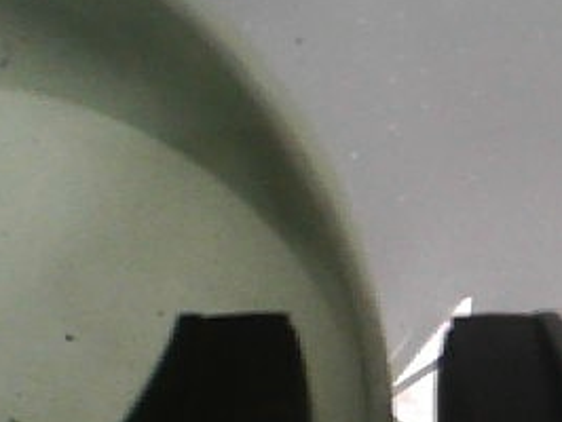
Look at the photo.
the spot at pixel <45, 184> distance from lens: 17.1 cm
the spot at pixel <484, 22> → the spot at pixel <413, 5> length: 1.2 cm
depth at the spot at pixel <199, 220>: 16.8 cm
